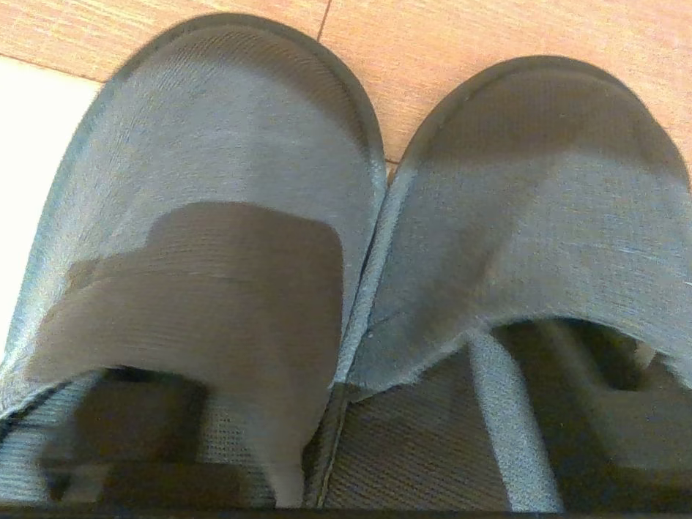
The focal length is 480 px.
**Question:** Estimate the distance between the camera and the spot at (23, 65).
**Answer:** 186 mm

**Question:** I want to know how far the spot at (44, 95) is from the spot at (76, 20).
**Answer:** 37 mm

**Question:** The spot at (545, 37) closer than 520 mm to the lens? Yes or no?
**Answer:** yes

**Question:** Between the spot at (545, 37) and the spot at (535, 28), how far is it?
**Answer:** 7 mm

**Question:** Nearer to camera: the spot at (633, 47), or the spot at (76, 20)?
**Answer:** the spot at (76, 20)

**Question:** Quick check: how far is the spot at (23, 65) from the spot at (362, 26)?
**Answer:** 144 mm

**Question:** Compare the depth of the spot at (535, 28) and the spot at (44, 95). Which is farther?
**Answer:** the spot at (535, 28)

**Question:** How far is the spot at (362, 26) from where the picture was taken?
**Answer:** 218 mm

